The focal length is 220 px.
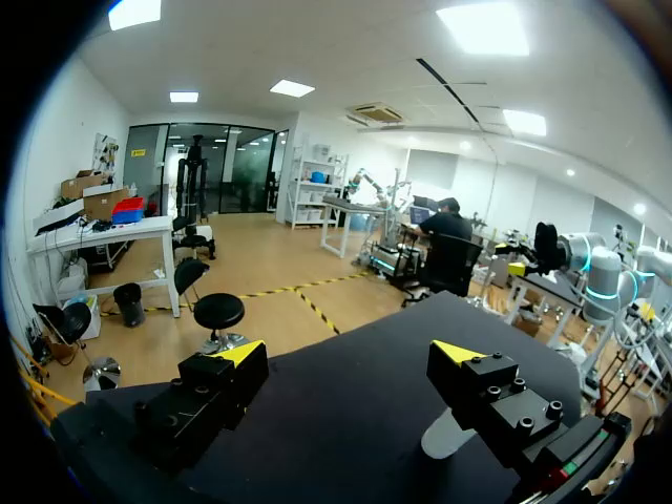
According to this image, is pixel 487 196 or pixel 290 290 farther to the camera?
pixel 487 196

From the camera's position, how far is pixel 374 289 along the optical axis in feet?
8.44

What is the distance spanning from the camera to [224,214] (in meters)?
5.25

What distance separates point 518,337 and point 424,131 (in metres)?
3.51

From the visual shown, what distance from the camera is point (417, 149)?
435.1cm

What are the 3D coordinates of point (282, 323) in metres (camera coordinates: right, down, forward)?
(-0.512, 0.541, 1.785)

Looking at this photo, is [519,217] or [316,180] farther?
[316,180]

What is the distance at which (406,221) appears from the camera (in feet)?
9.21

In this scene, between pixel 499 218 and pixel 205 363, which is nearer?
pixel 205 363

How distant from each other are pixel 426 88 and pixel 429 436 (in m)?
2.77

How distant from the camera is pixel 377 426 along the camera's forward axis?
297 millimetres

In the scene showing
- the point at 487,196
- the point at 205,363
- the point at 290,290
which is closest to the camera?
the point at 205,363

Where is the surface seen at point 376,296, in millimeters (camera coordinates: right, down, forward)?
(362, 404, 2419)

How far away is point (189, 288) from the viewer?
1.99m

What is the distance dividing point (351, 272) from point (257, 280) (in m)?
1.21

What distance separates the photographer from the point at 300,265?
2.96 metres

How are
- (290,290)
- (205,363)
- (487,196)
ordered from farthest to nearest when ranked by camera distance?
1. (487,196)
2. (290,290)
3. (205,363)

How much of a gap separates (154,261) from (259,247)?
171.3cm

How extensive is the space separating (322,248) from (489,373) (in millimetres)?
3702

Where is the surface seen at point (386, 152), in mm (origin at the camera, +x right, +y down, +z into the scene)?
(1012, -2509, 4717)

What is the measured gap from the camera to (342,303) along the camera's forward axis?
2216 millimetres

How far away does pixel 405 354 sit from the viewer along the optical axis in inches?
18.60

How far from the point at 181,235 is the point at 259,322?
6.195ft
